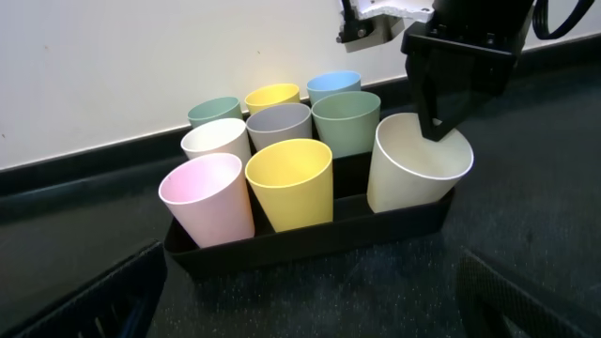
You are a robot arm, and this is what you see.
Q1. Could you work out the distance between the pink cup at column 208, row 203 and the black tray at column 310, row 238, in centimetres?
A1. 9.4

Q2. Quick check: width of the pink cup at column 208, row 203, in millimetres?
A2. 68

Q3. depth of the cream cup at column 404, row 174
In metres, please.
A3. 0.241

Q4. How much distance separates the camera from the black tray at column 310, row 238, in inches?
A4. 10.6

